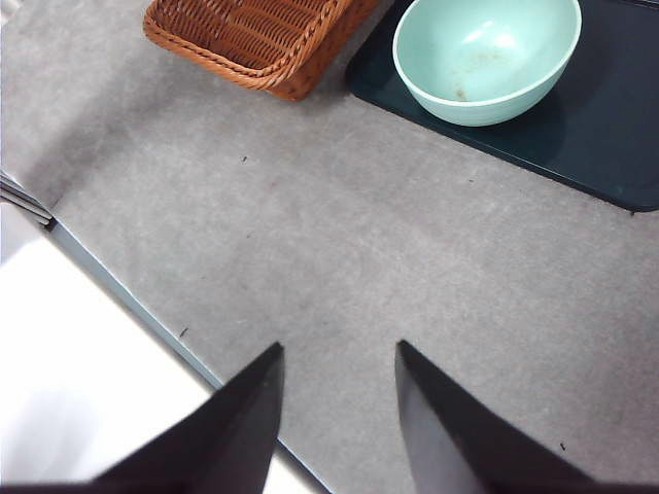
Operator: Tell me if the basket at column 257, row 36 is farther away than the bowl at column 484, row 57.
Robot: yes
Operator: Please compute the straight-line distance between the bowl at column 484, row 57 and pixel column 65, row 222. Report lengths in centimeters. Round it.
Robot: 41 centimeters
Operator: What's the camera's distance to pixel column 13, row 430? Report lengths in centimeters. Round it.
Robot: 38 centimeters
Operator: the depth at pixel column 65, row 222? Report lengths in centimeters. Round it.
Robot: 46 centimeters
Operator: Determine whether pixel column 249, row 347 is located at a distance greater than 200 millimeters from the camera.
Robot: yes
